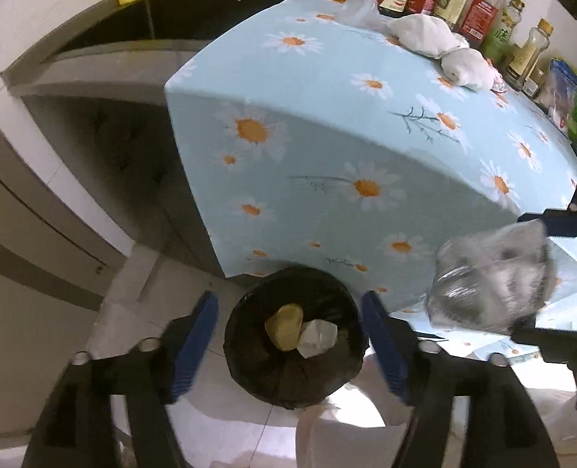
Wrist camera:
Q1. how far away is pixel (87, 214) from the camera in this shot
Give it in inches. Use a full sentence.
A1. Seen from the camera, pixel (87, 214) lies at a depth of 24.4 in.

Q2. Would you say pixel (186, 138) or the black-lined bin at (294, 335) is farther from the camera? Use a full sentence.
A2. Out of pixel (186, 138) and the black-lined bin at (294, 335), the one further from the camera is the black-lined bin at (294, 335).

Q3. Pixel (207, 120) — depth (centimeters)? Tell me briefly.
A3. Measured from the camera, pixel (207, 120) is 18.9 cm away.

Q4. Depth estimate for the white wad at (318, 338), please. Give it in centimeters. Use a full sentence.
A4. In this image, the depth of the white wad at (318, 338) is roughly 46.9 cm.

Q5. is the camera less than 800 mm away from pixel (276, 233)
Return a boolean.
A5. true

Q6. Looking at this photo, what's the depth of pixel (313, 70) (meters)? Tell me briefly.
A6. The camera is separated from pixel (313, 70) by 0.187 m.

